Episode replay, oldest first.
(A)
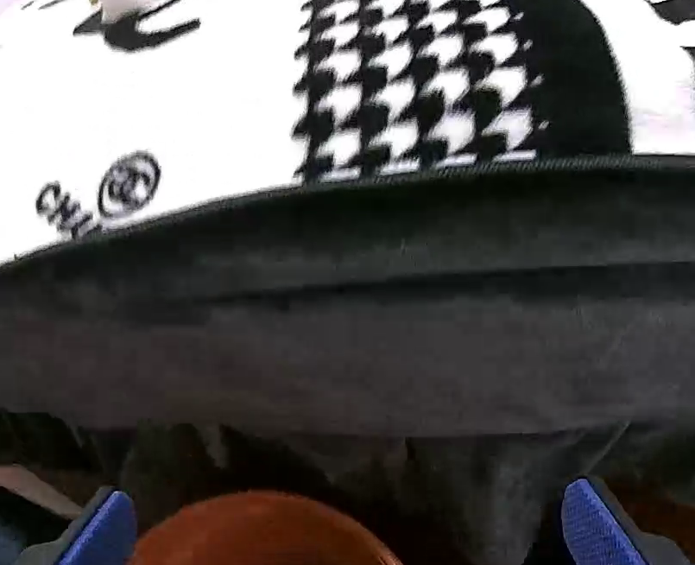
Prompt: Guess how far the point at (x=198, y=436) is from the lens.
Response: 32.2 centimeters

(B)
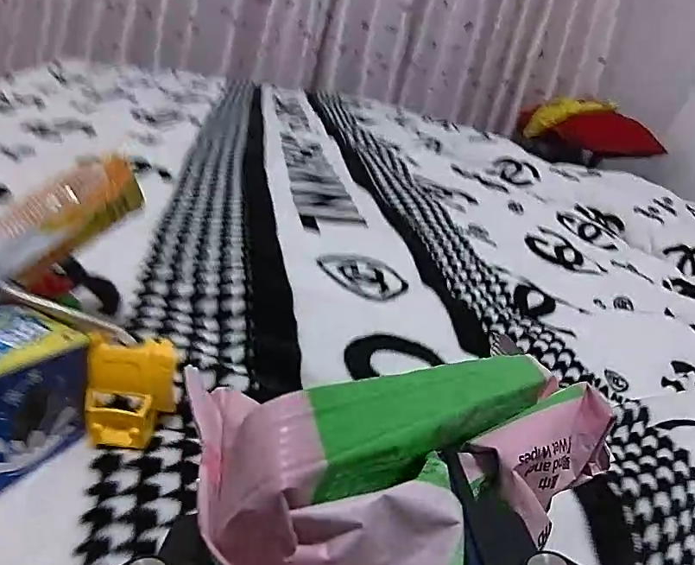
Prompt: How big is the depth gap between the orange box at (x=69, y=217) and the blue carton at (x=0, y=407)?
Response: 5.8 centimeters

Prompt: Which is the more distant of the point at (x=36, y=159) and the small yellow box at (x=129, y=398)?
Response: The point at (x=36, y=159)

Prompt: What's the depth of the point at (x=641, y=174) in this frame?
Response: 190.0 centimeters

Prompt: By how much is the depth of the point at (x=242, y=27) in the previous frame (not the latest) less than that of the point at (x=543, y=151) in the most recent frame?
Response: 184.7 centimeters

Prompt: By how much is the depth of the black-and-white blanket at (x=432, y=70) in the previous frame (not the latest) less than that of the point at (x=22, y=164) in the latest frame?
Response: 32.5 centimeters

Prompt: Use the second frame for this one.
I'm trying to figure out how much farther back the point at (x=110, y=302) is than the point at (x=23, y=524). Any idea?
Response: 14.7 centimeters

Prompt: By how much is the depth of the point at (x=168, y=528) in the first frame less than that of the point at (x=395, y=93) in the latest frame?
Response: 181.7 centimeters

